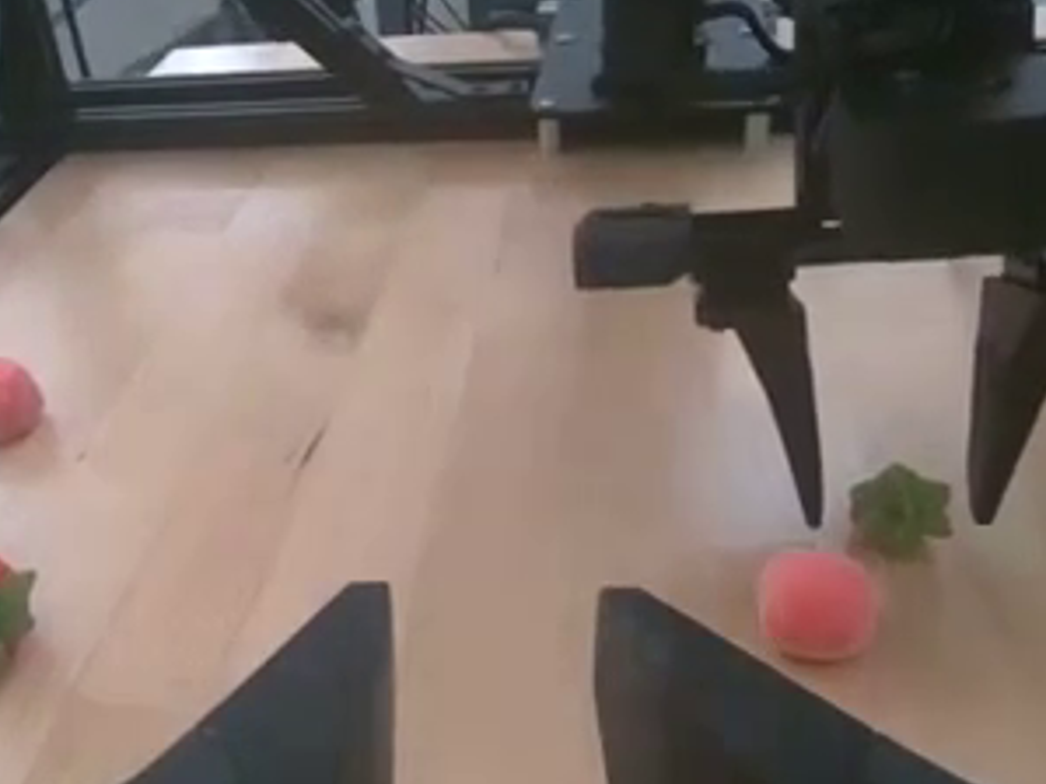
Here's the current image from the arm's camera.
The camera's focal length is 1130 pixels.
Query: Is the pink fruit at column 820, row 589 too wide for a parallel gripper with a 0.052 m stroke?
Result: no
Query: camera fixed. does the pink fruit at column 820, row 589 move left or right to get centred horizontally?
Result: left
